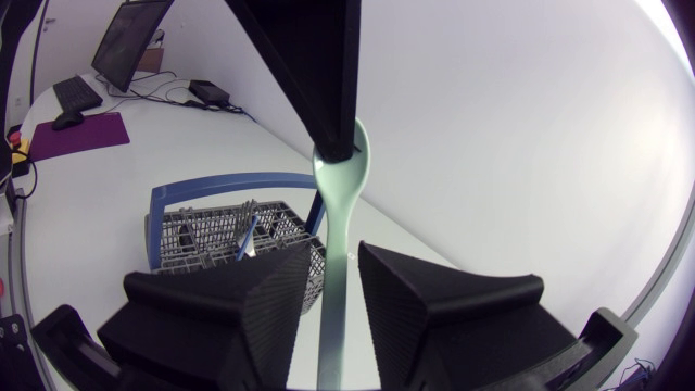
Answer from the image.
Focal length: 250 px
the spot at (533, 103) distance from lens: 48.4 cm
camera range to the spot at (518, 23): 44.2 cm
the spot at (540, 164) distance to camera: 50.4 cm
